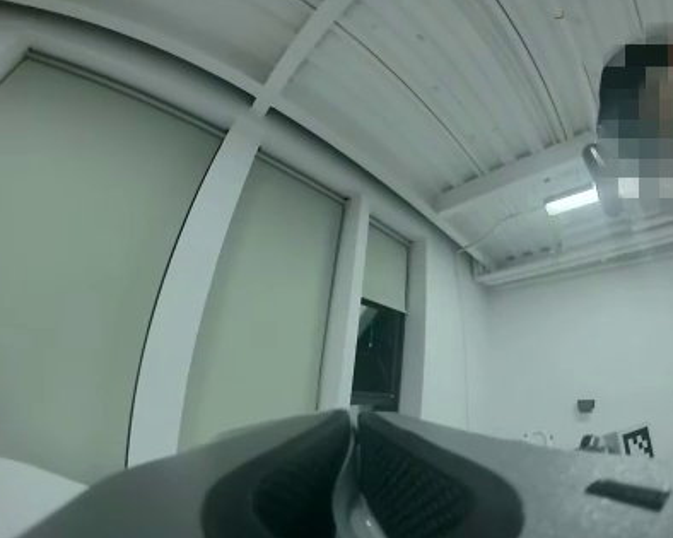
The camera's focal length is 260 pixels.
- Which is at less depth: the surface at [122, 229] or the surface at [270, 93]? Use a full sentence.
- When the surface at [122, 229] and the surface at [270, 93] are compared by distance to the camera, the closer is the surface at [122, 229].
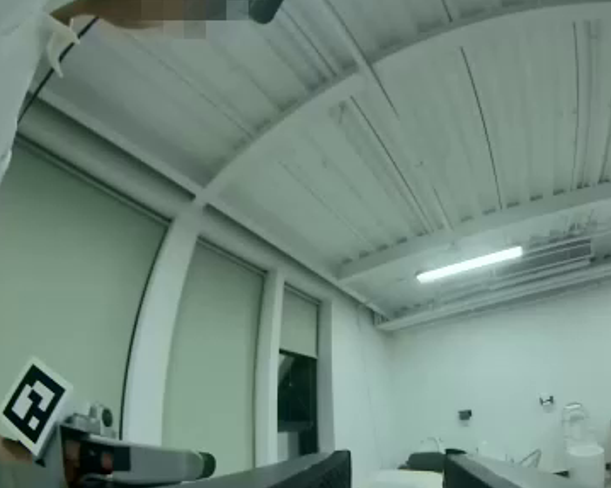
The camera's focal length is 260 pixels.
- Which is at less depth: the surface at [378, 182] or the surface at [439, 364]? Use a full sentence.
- When the surface at [378, 182] and the surface at [439, 364] are compared by distance to the camera, the closer is the surface at [378, 182].
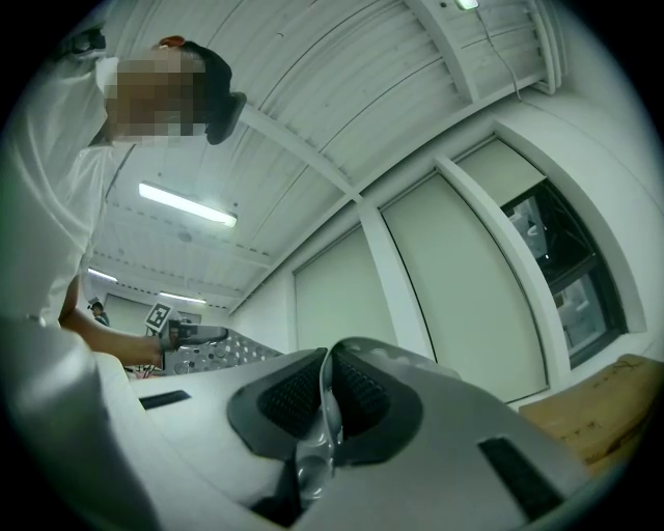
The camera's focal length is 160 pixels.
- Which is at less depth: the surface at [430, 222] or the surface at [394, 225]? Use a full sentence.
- When the surface at [430, 222] and the surface at [394, 225] are compared by distance to the camera, the closer is the surface at [430, 222].
